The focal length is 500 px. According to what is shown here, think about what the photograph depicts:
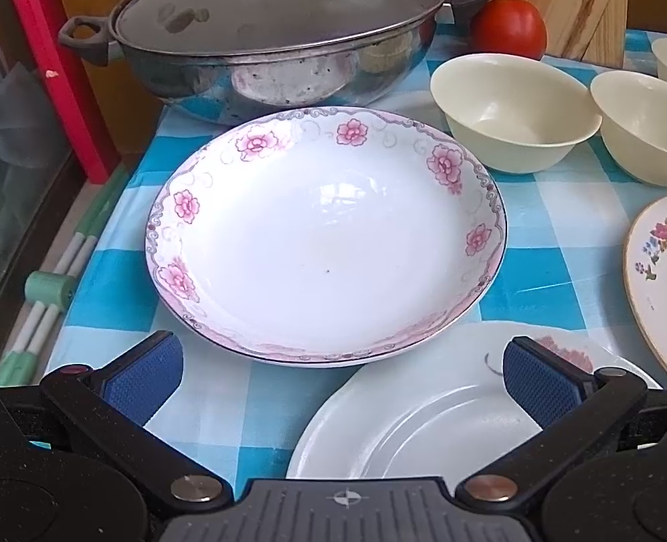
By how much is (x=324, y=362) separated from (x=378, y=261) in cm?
8.3

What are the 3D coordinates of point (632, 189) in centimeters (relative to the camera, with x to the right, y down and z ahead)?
(20.5, -5.2, 29.7)

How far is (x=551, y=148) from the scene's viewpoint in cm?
26.2

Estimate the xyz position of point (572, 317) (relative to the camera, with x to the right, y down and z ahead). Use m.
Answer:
(0.124, 0.026, 0.239)

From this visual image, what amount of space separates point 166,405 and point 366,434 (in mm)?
94

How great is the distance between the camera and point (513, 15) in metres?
0.36

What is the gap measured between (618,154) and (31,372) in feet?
2.25

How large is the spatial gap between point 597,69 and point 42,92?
785 mm

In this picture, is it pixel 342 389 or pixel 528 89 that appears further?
pixel 528 89

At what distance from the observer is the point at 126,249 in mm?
285

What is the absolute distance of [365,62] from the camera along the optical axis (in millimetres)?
296

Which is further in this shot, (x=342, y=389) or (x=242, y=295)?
(x=242, y=295)

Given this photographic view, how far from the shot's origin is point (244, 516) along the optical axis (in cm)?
5.8

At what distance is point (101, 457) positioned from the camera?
7.2 cm

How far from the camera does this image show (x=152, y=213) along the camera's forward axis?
0.25m

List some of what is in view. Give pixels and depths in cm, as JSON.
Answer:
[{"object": "white plate", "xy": [415, 415], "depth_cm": 20.1}, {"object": "lidded pot", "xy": [275, 34], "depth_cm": 27.4}, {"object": "pink-flowered deep plate", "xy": [328, 235], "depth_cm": 27.4}]

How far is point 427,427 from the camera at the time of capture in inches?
7.87
